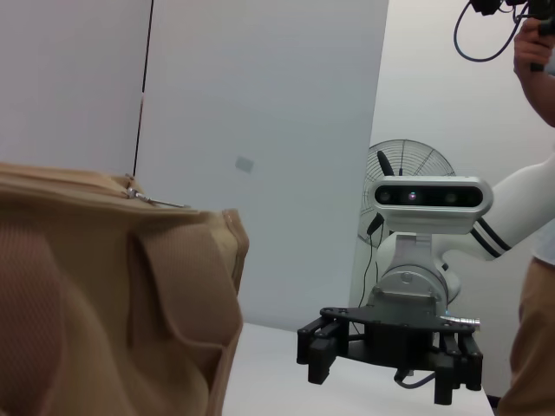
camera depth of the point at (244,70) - 91.7 centimetres
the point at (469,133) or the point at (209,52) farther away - The point at (469,133)
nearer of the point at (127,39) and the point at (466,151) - The point at (127,39)
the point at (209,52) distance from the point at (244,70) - 7.7 centimetres
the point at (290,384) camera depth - 64.0 centimetres
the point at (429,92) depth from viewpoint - 204.3 centimetres
